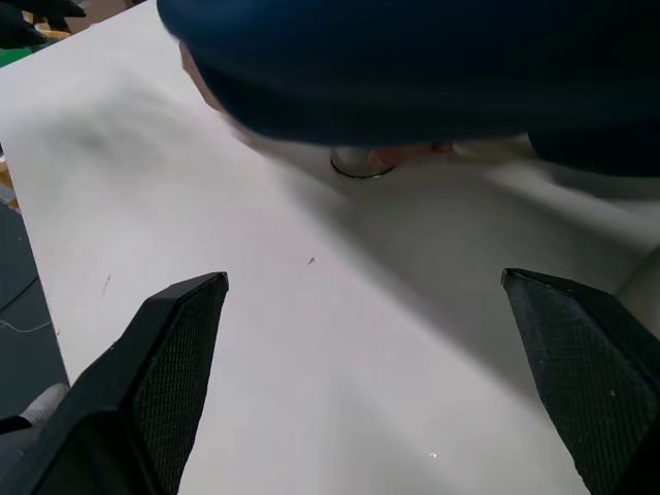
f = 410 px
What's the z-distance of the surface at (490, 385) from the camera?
around 19.1cm
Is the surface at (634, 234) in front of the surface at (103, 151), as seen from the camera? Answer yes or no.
yes
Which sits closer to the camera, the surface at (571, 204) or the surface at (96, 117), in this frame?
the surface at (571, 204)
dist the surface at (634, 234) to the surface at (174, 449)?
around 26.9cm
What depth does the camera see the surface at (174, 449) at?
around 6.9cm
